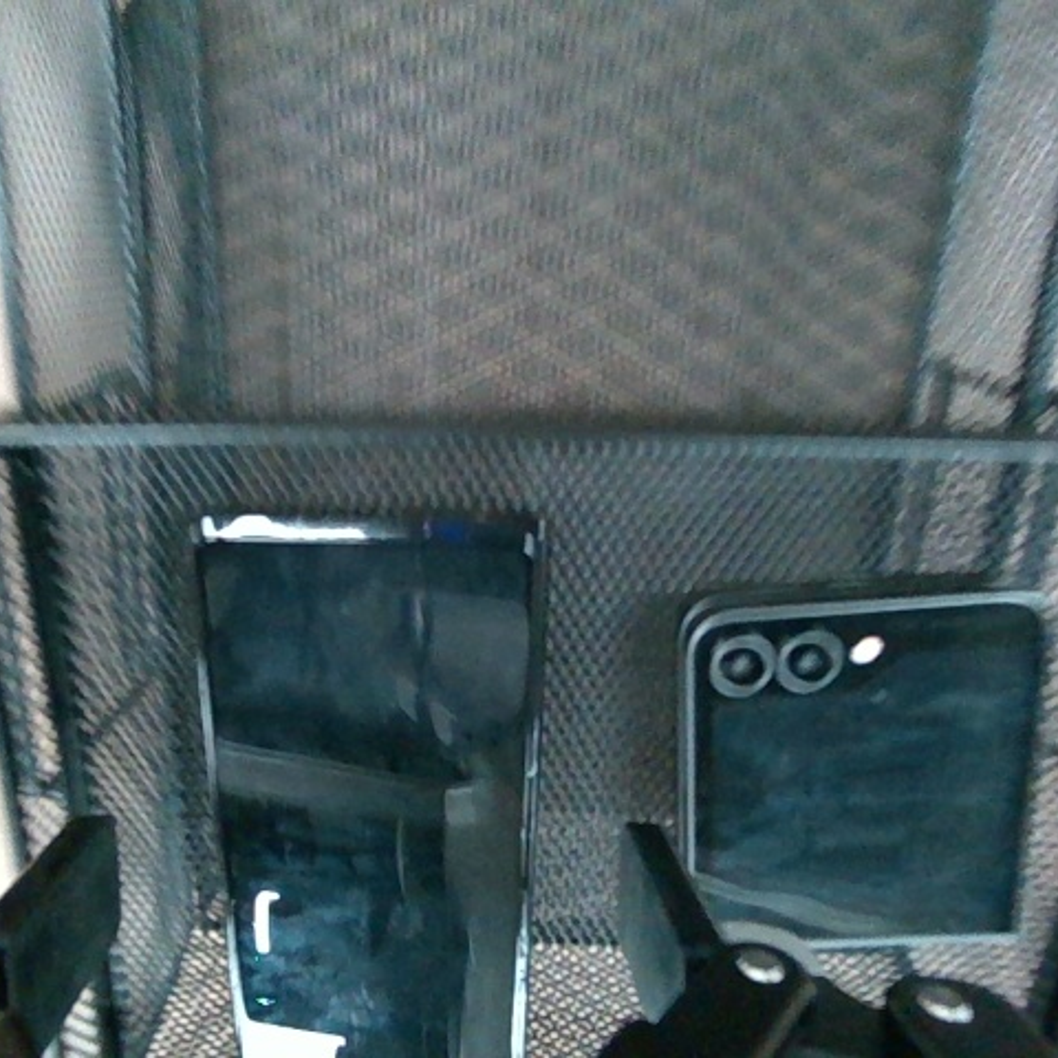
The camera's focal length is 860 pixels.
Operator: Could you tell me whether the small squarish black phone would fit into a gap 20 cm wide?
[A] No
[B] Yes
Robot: [B] Yes
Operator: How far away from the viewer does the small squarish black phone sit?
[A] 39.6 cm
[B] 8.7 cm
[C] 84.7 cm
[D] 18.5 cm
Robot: [D] 18.5 cm
